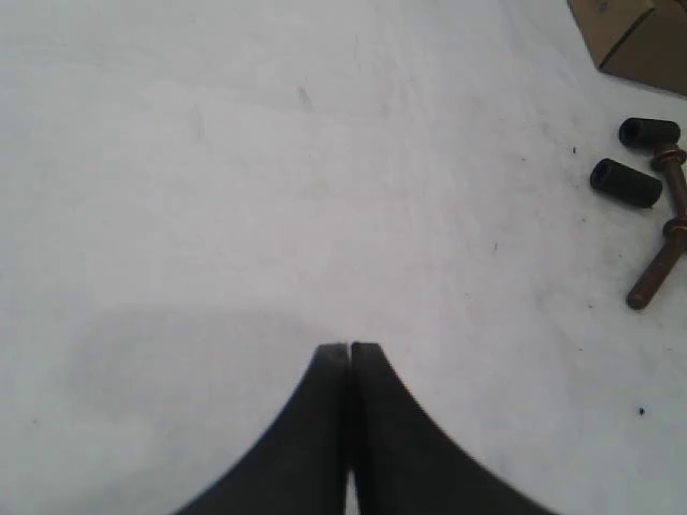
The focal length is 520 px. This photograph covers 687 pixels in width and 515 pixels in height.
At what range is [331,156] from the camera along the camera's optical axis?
25.8 centimetres

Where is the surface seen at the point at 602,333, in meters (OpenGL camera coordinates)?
(0.127, -0.045, -0.253)

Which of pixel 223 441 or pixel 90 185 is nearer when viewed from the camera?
pixel 223 441

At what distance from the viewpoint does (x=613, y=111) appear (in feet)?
1.188

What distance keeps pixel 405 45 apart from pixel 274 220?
6.55 inches

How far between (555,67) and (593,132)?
60 mm

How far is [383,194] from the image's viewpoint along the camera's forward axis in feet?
0.839

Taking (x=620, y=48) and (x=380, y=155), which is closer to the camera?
(x=380, y=155)

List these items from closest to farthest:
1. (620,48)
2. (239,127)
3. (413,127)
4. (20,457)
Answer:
(20,457)
(239,127)
(413,127)
(620,48)

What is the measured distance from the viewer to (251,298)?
20.4 cm

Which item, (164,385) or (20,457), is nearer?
(20,457)

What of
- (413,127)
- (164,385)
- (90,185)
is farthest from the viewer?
(413,127)

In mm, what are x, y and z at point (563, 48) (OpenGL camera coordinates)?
(165, 139, -387)

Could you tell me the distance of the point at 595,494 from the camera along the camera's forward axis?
206mm

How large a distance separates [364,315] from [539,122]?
0.191m

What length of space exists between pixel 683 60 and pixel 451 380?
31.9 cm

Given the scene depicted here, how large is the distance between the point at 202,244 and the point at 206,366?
5.0cm

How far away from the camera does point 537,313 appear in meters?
0.246

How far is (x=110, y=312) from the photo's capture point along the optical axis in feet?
0.604

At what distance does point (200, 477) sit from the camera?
0.167 m

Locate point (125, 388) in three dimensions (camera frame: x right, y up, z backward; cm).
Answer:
(-6.9, -4.9, -17.3)

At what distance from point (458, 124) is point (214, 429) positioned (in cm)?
21.3

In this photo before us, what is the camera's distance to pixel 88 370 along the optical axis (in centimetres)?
17.3
